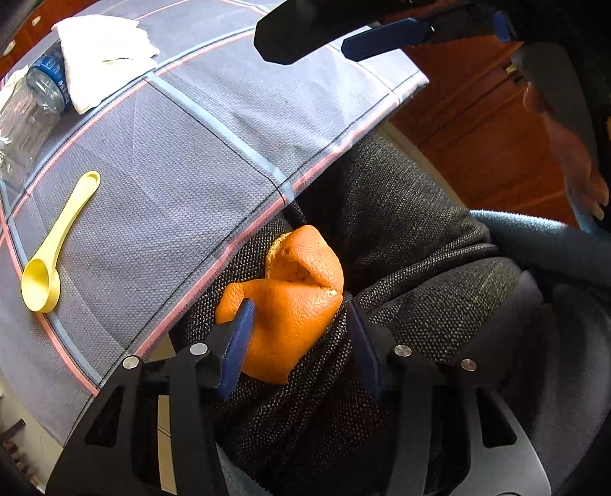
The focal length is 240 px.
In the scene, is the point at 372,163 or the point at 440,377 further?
the point at 372,163

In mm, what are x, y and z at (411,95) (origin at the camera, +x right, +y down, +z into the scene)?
(128, -174, 206)

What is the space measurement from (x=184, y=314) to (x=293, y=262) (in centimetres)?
6.6

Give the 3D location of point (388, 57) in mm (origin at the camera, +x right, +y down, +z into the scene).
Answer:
(110, -235, 203)

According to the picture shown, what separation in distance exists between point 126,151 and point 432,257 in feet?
0.730

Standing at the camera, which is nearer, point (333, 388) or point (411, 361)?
point (411, 361)

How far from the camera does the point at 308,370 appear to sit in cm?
11.5

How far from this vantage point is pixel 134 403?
0.145 ft

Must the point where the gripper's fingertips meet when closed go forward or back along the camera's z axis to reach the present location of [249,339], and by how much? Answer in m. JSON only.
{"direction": "back", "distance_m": 0.020}

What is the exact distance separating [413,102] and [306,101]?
707 mm

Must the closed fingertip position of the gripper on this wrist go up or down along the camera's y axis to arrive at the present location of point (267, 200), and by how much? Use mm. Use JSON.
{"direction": "up", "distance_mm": 61}

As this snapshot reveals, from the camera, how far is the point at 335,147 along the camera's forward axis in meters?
0.147

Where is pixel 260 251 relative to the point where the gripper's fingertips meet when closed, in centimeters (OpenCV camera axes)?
(-2.2, -3.3, 0.5)

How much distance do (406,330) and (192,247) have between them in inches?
4.83

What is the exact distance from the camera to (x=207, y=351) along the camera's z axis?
73mm

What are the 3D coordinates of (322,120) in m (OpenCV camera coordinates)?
(0.016, -0.090, 0.148)

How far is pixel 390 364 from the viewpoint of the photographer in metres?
0.070

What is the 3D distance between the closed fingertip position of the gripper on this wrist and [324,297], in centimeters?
2.1

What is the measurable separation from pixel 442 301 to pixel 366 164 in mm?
135

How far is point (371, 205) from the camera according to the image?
0.190 meters

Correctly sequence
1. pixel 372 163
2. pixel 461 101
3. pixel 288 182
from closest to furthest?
1. pixel 288 182
2. pixel 372 163
3. pixel 461 101

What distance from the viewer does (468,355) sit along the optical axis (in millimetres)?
91

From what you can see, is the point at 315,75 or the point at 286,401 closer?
the point at 286,401

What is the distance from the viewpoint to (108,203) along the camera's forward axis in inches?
3.92

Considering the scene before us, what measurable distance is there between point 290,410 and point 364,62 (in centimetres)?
30.4

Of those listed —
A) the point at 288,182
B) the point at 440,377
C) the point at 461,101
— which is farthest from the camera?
the point at 461,101

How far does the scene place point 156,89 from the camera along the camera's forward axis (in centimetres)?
11.9
